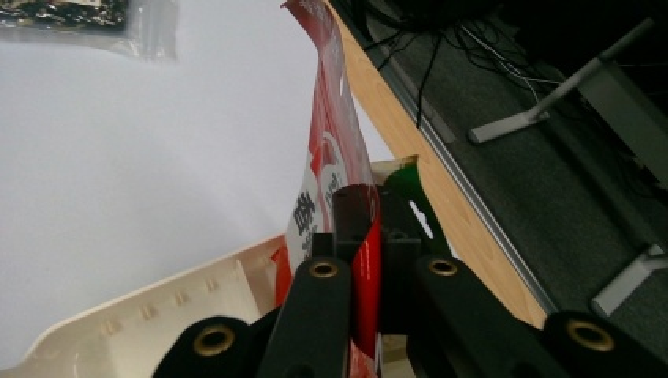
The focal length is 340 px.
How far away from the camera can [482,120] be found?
1.518 meters

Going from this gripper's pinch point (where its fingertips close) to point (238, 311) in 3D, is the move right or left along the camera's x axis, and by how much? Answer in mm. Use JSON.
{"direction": "left", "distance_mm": 90}

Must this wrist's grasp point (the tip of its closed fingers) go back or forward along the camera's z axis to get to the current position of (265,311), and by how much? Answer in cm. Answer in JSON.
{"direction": "forward", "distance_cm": 18.5}

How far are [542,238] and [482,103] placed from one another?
649 mm

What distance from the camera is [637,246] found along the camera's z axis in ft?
4.748

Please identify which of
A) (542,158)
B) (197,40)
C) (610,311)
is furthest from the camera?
(542,158)

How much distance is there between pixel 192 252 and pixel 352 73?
32.2 cm

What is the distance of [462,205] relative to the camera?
0.438m

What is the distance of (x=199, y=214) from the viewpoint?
32.3cm

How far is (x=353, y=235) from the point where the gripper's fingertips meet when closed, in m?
0.030

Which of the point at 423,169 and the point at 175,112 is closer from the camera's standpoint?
the point at 175,112

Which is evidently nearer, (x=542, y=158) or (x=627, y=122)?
(x=627, y=122)

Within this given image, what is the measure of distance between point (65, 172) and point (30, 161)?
0.029m

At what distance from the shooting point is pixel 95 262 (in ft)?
0.925

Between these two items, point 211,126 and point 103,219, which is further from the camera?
point 211,126

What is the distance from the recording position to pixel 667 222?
1.563m

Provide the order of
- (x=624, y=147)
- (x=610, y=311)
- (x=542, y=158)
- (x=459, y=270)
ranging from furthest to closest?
(x=624, y=147) → (x=542, y=158) → (x=610, y=311) → (x=459, y=270)

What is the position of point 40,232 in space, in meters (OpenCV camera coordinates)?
(-0.242, 0.036, 0.280)

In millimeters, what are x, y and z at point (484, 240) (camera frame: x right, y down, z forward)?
(188, 64, 425)

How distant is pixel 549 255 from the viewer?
1.301 metres

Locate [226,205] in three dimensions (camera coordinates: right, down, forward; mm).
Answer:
(-105, 16, 334)

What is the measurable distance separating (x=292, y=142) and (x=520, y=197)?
1286 millimetres

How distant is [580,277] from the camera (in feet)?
4.261

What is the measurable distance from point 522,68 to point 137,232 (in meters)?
1.987

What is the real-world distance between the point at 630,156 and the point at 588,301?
2.809 ft

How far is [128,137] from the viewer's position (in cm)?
33.4

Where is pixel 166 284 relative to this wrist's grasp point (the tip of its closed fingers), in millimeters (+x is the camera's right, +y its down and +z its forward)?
(-128, 62, 131)
